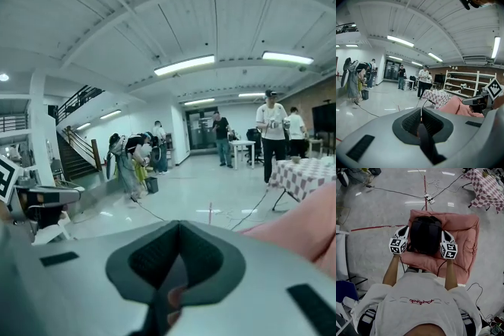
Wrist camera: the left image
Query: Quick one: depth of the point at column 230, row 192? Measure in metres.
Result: The camera is 1.866 metres from the point at column 230, row 192.
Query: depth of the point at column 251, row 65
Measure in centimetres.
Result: 174.8 centimetres, roughly.
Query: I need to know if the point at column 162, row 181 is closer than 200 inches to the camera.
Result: Yes.
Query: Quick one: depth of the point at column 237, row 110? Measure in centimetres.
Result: Close to 415.5 centimetres.
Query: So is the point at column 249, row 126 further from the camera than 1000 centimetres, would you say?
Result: No.
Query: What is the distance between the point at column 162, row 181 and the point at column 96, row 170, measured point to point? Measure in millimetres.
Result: approx 3038 millimetres
